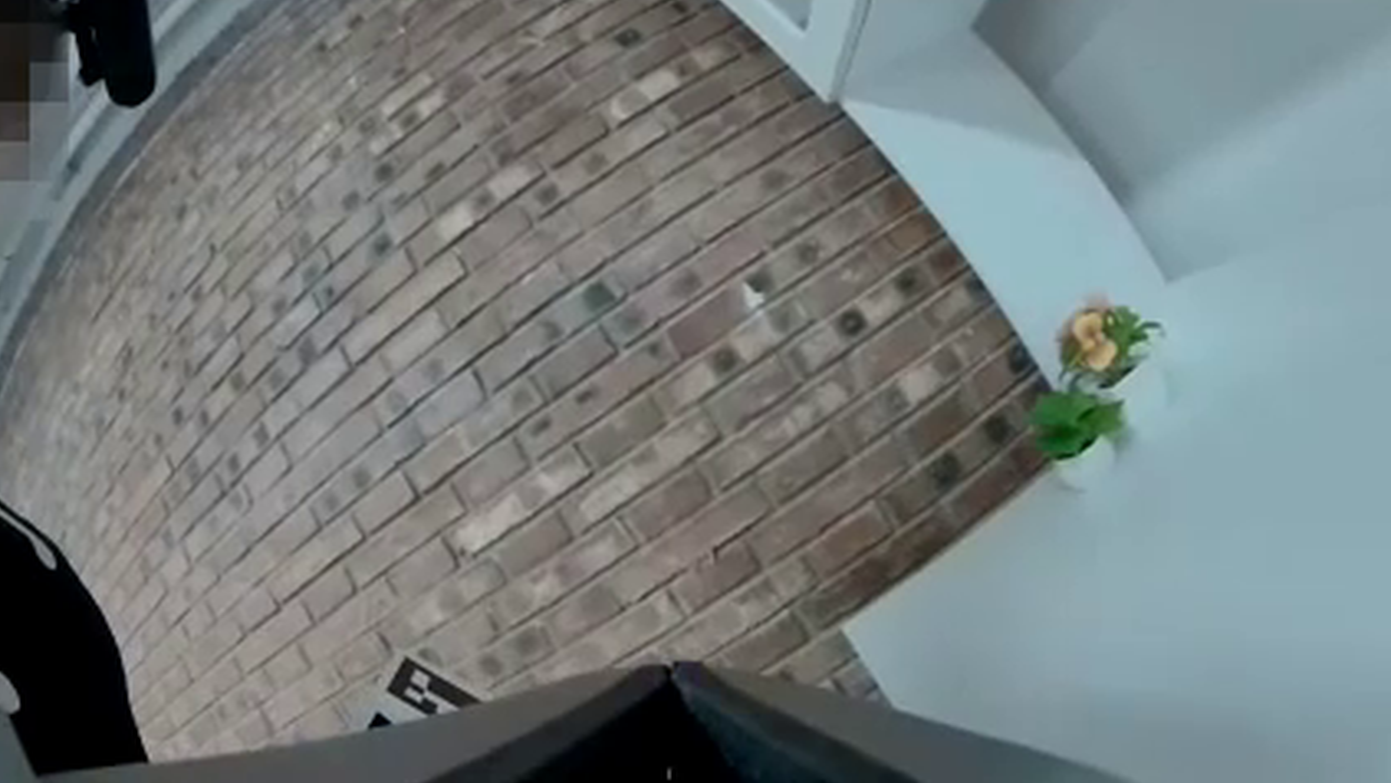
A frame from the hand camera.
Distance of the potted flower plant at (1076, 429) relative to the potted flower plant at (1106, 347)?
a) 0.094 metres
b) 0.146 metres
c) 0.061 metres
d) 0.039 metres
a)
